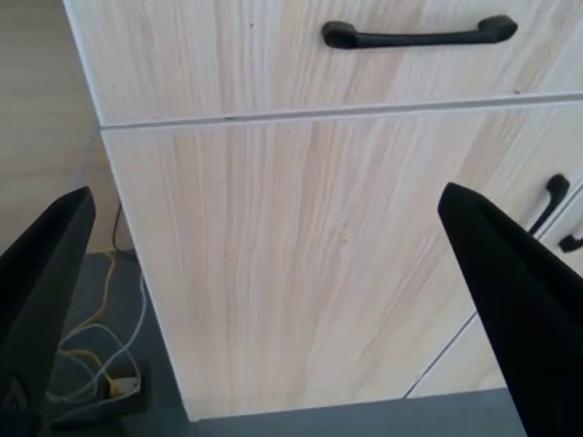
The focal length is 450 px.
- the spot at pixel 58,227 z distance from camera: 93 millimetres
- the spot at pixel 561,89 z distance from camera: 434 millimetres
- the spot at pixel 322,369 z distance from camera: 865 millimetres
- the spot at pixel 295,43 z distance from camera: 316 millimetres
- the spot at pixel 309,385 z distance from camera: 921 millimetres
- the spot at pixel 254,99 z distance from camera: 343 millimetres
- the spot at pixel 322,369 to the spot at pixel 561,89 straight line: 617 millimetres
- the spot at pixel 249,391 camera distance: 873 millimetres
